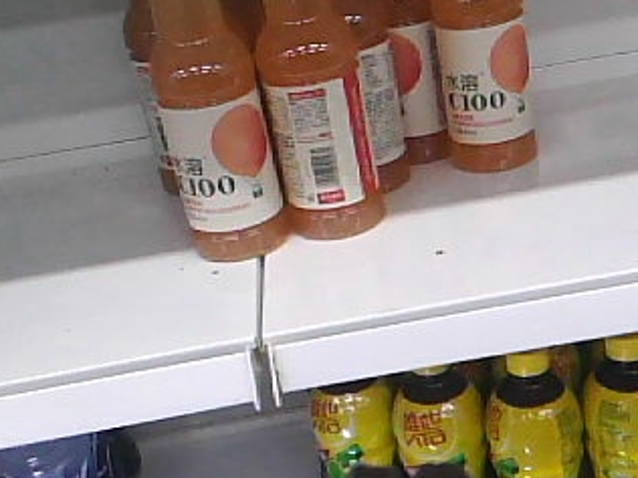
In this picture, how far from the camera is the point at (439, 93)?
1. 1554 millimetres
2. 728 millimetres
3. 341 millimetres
2
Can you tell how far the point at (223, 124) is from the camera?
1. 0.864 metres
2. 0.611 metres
2
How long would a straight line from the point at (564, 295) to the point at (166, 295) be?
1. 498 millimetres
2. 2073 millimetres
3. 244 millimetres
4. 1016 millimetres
3
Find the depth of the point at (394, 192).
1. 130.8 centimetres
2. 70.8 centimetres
2
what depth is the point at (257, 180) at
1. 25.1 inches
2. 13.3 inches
1
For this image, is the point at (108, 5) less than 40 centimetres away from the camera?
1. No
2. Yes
1
